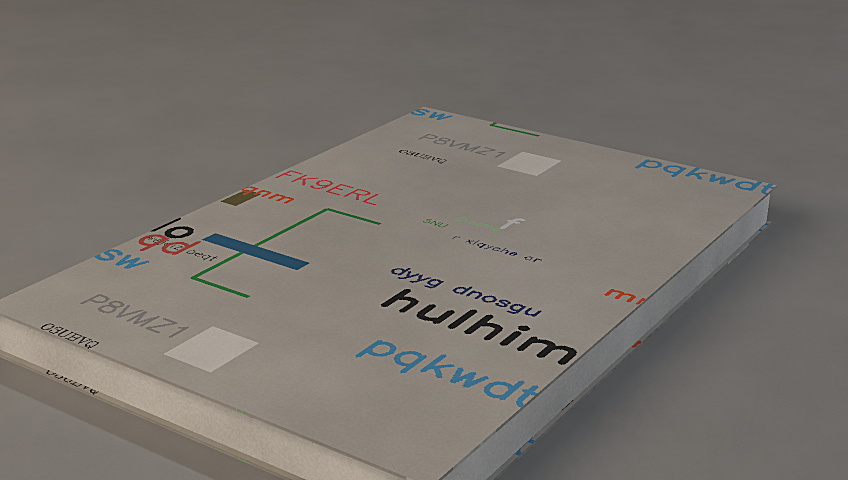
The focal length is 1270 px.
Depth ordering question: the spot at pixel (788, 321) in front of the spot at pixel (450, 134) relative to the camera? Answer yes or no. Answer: Yes
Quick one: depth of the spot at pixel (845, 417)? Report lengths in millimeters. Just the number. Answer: 360
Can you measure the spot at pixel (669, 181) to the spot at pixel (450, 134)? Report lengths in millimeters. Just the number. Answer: 97
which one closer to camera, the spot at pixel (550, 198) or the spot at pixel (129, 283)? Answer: spot at pixel (129, 283)
